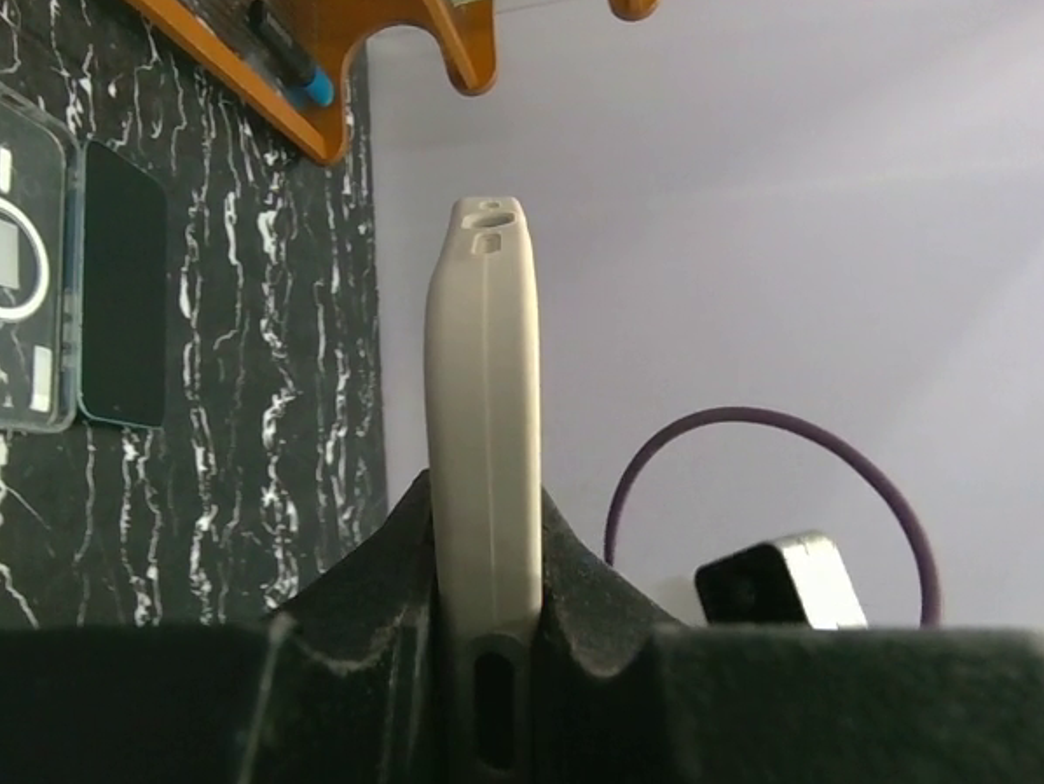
Next: overall length of the phone at pixel (121, 313). Use a full sentence. Answer: Based on the photo, the length of the phone at pixel (121, 313) is estimated at 0.145 m.
I'm wondering how far the phone at pixel (121, 313) is from the case at pixel (2, 173). Use a full sentence. Answer: The direct distance between the case at pixel (2, 173) and the phone at pixel (121, 313) works out to 0.087 m.
